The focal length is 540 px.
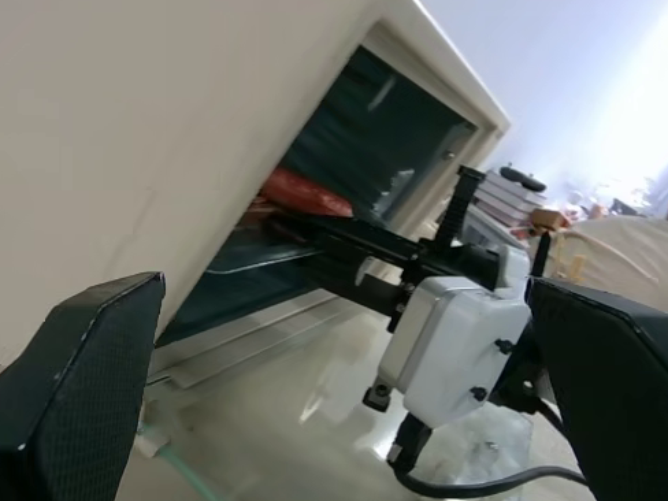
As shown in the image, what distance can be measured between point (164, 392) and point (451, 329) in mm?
145

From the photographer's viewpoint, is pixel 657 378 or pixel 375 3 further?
pixel 375 3

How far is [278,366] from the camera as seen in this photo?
0.319 m

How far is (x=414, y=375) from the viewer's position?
191mm

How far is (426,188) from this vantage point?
17.16 inches

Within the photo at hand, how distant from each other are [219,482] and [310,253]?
11.4cm

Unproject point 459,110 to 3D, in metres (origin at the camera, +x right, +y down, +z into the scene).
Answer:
(0.073, -0.082, 0.320)

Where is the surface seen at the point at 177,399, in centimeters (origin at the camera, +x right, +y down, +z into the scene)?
(-7.5, 7.1, 25.4)

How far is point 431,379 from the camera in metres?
0.188

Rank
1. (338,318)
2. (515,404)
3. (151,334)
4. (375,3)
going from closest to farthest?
(151,334), (375,3), (515,404), (338,318)

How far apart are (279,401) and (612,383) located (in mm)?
236

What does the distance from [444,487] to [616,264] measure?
875mm

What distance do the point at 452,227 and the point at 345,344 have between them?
0.160 metres

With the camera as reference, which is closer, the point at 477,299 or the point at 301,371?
the point at 477,299

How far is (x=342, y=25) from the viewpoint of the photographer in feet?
0.450

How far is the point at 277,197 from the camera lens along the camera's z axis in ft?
0.916

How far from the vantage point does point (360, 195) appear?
424 mm

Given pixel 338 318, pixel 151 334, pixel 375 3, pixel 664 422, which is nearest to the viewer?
pixel 664 422

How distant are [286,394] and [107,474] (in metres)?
0.234

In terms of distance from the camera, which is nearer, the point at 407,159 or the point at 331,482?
the point at 331,482

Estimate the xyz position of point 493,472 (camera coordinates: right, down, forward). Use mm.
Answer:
(100, 140, 340)

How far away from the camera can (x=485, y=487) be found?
1.026 feet

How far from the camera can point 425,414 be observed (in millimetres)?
192
